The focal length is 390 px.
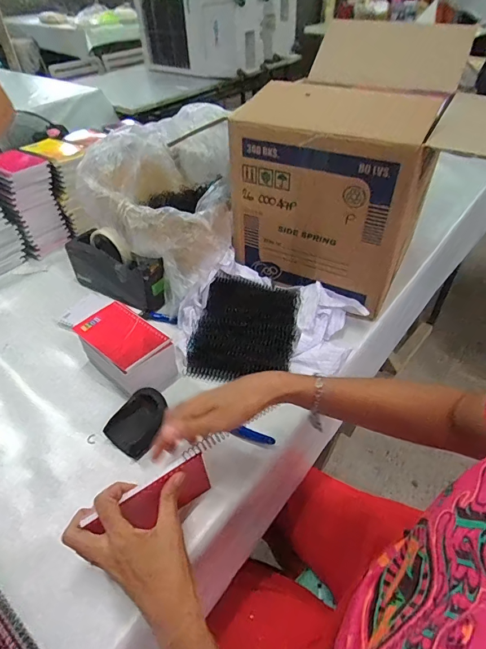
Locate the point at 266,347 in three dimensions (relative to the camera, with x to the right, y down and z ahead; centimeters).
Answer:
(3.7, 3.6, 61.4)

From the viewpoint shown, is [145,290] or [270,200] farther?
[145,290]

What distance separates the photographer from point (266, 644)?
510 mm

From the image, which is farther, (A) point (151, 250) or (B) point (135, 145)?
(B) point (135, 145)

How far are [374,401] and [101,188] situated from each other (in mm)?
566

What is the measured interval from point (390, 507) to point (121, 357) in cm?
46.6

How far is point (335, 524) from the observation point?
0.61 metres

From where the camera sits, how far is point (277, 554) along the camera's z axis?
74.8 centimetres

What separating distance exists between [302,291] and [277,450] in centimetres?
28.7

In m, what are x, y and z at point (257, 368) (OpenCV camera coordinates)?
(0.023, 0.068, 0.598)

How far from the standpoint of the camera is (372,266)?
61.1 cm

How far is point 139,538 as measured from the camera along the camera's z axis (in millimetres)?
362

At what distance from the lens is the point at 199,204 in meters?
0.68

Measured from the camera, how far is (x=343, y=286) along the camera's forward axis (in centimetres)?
65.0

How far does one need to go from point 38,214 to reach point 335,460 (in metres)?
1.10

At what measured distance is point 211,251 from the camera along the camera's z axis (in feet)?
2.04

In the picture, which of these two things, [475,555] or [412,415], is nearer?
[475,555]

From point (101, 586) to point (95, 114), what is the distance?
6.702 feet

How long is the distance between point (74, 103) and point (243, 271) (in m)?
1.65

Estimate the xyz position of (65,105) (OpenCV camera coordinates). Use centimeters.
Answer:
(-84.9, -104.5, 186.0)

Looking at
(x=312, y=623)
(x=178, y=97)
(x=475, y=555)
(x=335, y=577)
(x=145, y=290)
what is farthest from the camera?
(x=178, y=97)

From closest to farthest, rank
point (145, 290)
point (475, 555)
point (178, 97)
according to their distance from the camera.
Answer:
1. point (475, 555)
2. point (145, 290)
3. point (178, 97)

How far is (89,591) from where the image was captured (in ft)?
1.28
